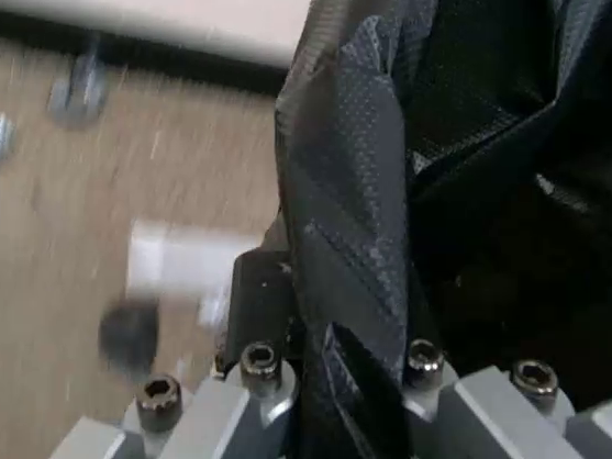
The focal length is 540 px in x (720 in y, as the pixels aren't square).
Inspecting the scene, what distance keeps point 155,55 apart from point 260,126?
13.4 cm

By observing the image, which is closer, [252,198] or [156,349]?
[156,349]

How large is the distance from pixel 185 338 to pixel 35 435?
13.1cm

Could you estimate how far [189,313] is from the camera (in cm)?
48.3

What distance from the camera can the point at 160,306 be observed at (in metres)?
0.477

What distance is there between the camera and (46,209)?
1.576ft

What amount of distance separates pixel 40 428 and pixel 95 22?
1.037 feet

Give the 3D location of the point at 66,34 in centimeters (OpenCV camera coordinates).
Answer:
(-25.5, -15.6, 54.6)

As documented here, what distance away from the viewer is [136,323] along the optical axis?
18.21 inches

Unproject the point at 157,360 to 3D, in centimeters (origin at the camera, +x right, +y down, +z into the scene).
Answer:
(-12.7, 8.4, 45.4)

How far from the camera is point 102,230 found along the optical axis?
1.613 feet

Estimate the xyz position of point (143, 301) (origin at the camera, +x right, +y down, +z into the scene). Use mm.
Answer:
(-146, 48, 474)

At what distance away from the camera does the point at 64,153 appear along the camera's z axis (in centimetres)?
51.3

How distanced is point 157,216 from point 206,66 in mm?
158

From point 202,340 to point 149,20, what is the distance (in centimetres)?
26.7

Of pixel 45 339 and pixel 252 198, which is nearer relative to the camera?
pixel 45 339

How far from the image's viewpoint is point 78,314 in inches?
17.70

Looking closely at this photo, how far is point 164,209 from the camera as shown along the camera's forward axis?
525mm

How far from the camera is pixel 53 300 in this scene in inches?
17.59

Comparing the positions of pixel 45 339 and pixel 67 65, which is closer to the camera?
pixel 45 339

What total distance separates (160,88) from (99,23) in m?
0.084
